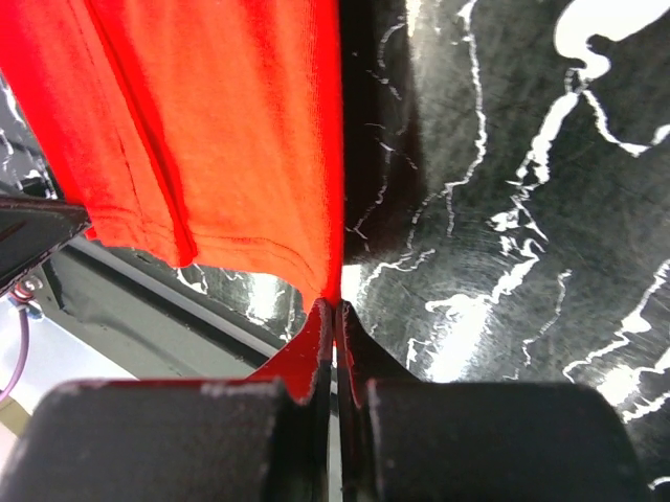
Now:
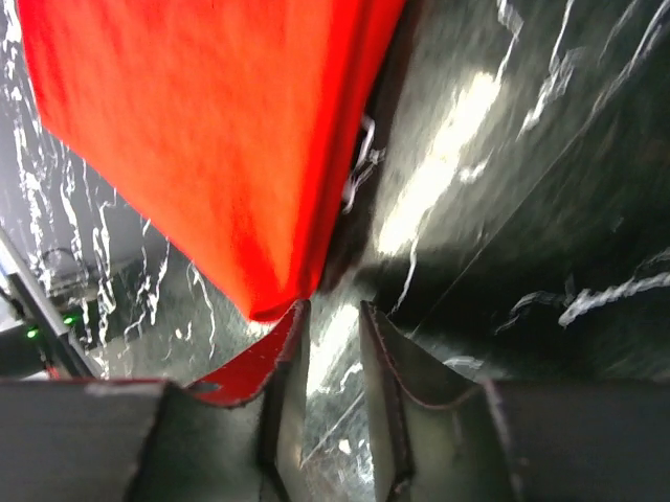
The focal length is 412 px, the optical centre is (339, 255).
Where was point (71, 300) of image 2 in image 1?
out of view
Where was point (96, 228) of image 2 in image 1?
out of view
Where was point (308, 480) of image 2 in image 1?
out of view
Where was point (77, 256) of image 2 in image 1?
out of view
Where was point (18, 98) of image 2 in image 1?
out of view
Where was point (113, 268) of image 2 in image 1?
out of view
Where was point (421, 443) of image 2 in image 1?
on the gripper
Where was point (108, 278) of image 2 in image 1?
out of view
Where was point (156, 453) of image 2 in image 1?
on the gripper
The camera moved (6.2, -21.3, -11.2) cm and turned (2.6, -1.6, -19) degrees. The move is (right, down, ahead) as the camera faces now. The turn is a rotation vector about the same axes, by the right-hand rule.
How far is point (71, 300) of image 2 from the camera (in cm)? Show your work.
Match in image 1: out of view, so can't triangulate
Depth ≈ 40.0 cm
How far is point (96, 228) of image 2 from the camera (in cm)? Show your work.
Match in image 1: out of view, so can't triangulate
Depth ≈ 30.1 cm
